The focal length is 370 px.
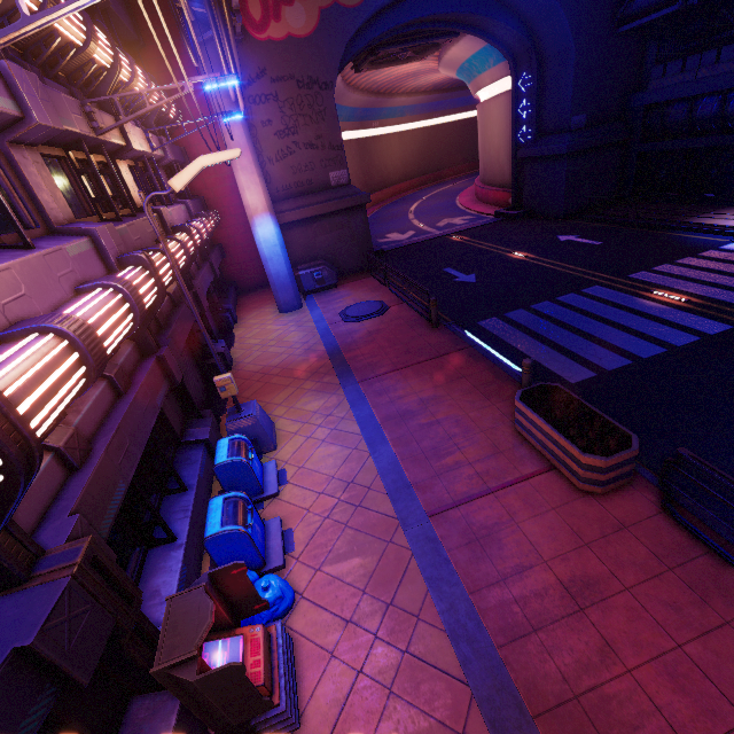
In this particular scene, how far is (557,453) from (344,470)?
13.5 ft

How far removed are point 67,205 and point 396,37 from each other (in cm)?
2344

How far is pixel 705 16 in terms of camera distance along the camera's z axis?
1788 cm

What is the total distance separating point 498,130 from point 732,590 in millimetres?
32107

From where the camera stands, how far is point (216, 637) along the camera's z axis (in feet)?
14.2

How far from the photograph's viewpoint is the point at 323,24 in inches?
637

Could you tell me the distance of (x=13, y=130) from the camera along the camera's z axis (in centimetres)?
542

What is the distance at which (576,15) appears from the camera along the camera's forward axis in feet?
61.2

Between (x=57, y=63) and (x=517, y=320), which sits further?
(x=517, y=320)

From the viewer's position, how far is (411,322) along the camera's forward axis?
44.7 ft

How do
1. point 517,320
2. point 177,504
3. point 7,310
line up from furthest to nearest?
point 517,320 → point 177,504 → point 7,310

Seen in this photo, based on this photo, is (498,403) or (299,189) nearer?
(498,403)

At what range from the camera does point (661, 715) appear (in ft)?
12.7

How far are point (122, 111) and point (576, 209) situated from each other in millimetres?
24154

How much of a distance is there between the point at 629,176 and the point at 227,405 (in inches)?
1041

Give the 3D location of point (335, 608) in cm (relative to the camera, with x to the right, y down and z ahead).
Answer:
(-47, 357, 543)

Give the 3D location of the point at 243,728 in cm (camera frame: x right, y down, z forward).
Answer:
(-141, 415, 421)

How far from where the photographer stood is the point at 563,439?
6.25 metres

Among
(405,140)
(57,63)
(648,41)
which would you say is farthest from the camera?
(405,140)

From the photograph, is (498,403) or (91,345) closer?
(91,345)

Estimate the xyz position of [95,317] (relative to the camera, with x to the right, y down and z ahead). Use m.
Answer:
(-3.35, -0.62, 4.53)

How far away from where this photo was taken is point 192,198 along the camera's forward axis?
699 inches

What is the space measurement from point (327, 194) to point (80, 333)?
1734 cm
